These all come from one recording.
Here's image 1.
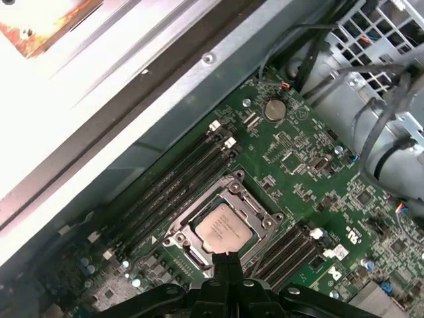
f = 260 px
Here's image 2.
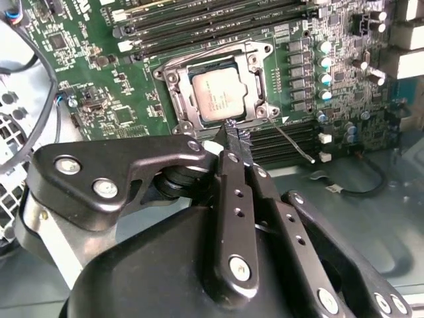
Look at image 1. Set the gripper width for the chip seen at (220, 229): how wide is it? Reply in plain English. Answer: The chip seen at (220, 229): about 44 millimetres.
